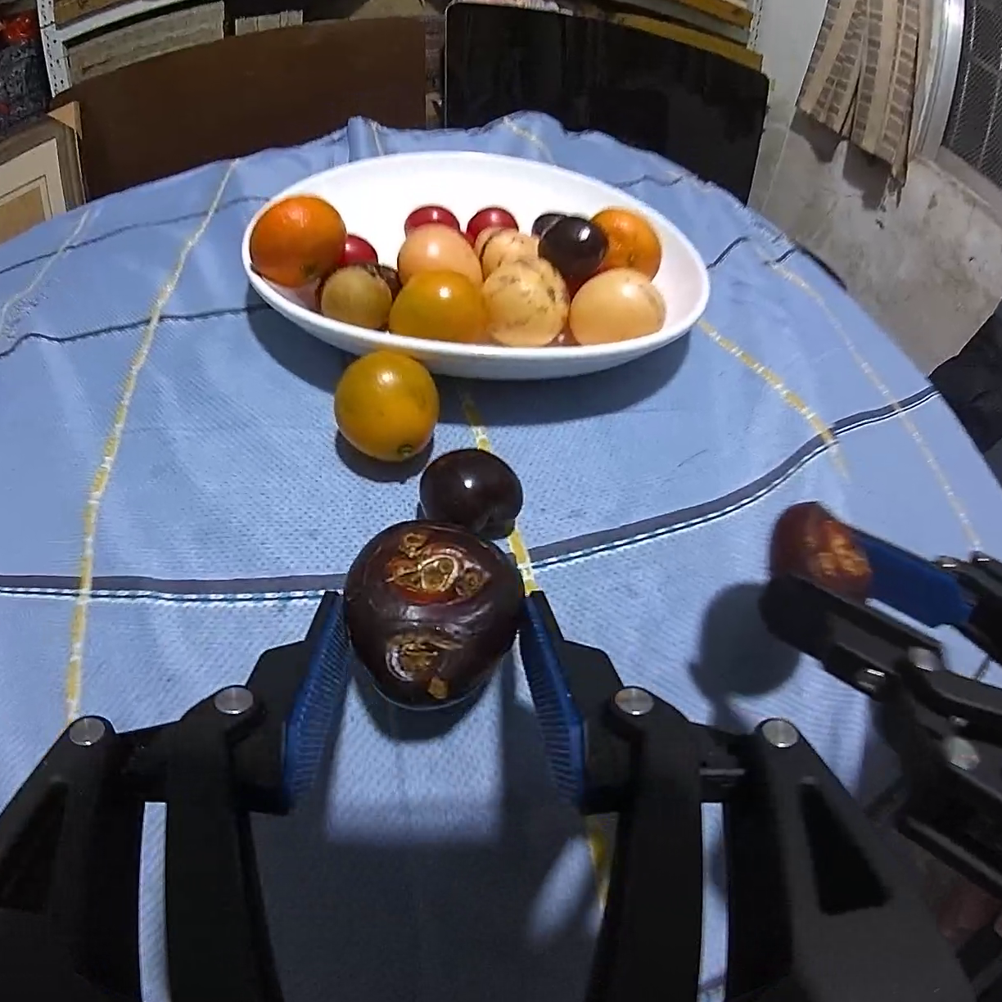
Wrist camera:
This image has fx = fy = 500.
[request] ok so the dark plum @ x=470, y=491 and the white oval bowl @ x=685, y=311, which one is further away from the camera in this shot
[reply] white oval bowl
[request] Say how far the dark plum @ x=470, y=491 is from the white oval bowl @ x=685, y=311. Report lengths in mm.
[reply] 153
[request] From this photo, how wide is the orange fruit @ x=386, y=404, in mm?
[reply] 37
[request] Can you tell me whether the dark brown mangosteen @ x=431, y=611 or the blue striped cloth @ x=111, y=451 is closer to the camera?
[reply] dark brown mangosteen
